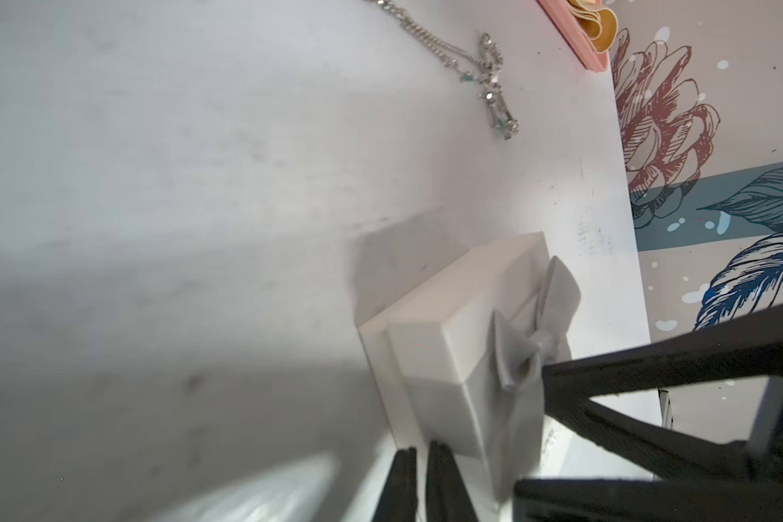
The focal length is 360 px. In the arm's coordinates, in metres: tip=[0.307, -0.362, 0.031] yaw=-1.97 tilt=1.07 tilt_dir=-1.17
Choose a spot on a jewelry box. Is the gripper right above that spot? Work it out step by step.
Jewelry box: pixel (432, 357)
Where the gripper would land: (422, 462)
Offset right in the image ~ -0.010 m, ignoring height (the point only appears right of the landing spot because of the viewpoint)
Offset up in the image ~ 0.026 m
Image right, in the arm's axes = (cos(yaw), sin(yaw)) = (cos(-1.97), sin(-1.97)) = (-0.389, -0.921)
Image up, in the arm's axes = (-sin(yaw), cos(yaw)) = (0.921, -0.389)
Move = offset right * image right + offset up * image up = -0.010 * (-0.389, -0.921) + 0.026 * (0.921, -0.389) = (0.028, -0.001) m
Target = tip + move = (0.307, -0.362) + (0.028, -0.001) = (0.335, -0.363) m
Distance to move = sqrt(0.028**2 + (-0.001)**2) = 0.028 m
Lined up (within 0.02 m)? 0.028 >= 0.02, so no
